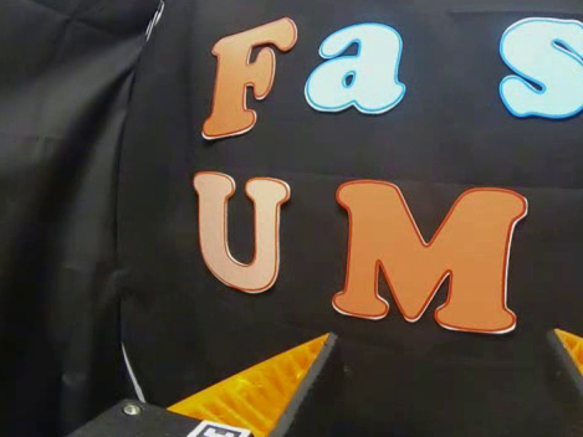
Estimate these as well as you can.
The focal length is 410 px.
Input: how far away is point column 318, row 50 from the camera in this shot
Use cm. Reply in plain English.
Output: Its depth is about 92.4cm.
Input: Camera-to-point column 208, row 67 range in cm? Reply in plain English.
Output: The camera is 112.4cm from point column 208, row 67.
Input: Depth estimate for point column 214, row 39, please. Use cm. Reply in plain English.
Output: The camera is 113.1cm from point column 214, row 39.
Input: Range to point column 255, row 195 in cm? Reply in plain English.
Output: I'd estimate 97.5cm.
Input: Estimate the distance from the camera to point column 346, row 152. Use cm. Reply in plain English.
Output: 85.7cm.
Input: Depth check: which is nearer the camera, point column 474, row 178 or point column 185, row 6? Reply in plain English.
Output: Point column 474, row 178 is in front.
Input: Estimate the true distance between point column 318, row 50 and point column 208, row 67. Use cm. Reply in plain English.
Output: Looks like 37.8cm.
